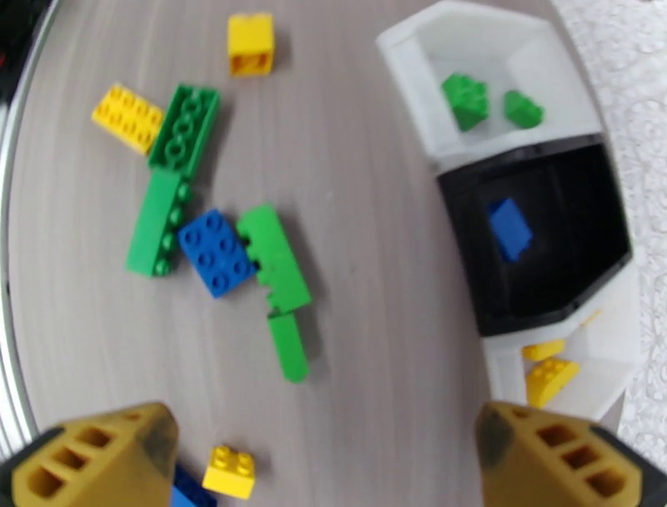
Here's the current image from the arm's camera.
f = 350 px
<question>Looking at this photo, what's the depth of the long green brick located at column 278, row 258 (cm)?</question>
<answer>about 20.3 cm</answer>
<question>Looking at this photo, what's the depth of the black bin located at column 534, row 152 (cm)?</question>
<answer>about 19.6 cm</answer>
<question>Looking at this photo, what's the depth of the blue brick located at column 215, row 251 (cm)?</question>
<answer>about 20.5 cm</answer>
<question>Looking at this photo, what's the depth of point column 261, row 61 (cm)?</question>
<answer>about 22.5 cm</answer>
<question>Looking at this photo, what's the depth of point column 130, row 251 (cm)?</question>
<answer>about 18.4 cm</answer>
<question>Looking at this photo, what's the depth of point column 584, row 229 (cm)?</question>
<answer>about 27.5 cm</answer>
